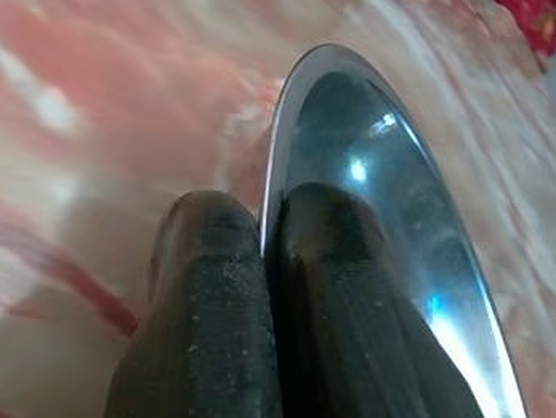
**Where along the depth axis is the point at [324, 197], counting from the camera? (Unit: cm) Roughly is fine.**
approximately 10 cm

**Please identify which of the point at [518, 276] and the point at [427, 351] is nearest the camera.**
the point at [427, 351]

**The point at [226, 136] vs the point at [346, 66], which is nearer the lens?**
the point at [346, 66]

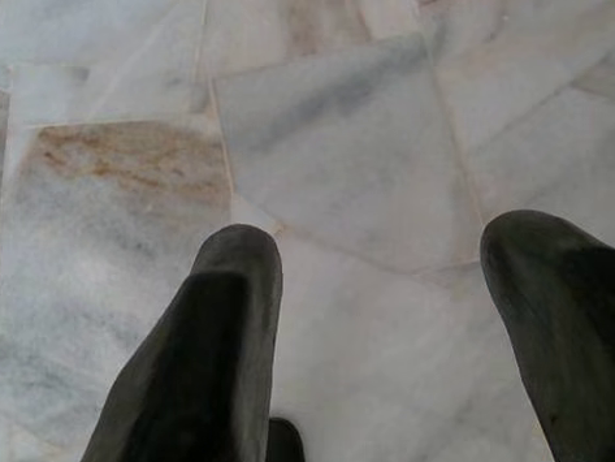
**Where along the depth axis is the point at [334, 52], counting from the camera? (Unit: cm) Roughly is fine.**
approximately 74 cm

